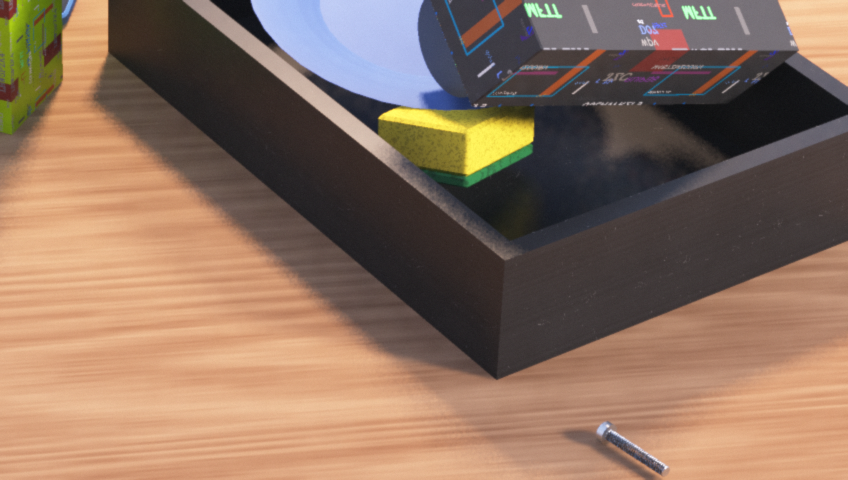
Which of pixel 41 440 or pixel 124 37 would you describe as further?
pixel 124 37

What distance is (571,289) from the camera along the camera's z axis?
188.3cm

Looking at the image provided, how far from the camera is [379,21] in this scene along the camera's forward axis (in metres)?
2.067

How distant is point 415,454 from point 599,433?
0.306 feet

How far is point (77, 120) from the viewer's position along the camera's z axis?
2.070m

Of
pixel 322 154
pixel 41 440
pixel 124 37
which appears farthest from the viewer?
pixel 124 37

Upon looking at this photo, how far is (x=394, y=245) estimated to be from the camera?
75.88 inches

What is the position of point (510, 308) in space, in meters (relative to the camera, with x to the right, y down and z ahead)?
(0.044, 0.035, 1.862)

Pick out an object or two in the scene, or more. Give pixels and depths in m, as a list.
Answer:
- sponge (460, 140): 1.964 m

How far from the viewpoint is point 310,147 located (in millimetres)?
1970

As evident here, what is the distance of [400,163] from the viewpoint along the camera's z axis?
1.911 metres

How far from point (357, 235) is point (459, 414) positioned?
0.475 ft

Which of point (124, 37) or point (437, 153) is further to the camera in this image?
point (124, 37)

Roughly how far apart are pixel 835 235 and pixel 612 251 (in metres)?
0.167

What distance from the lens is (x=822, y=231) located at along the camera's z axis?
6.517 ft

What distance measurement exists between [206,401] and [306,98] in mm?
194

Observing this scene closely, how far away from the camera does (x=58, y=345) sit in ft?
6.204

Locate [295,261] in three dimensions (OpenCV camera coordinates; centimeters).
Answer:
(-6.9, 1.2, 196.4)
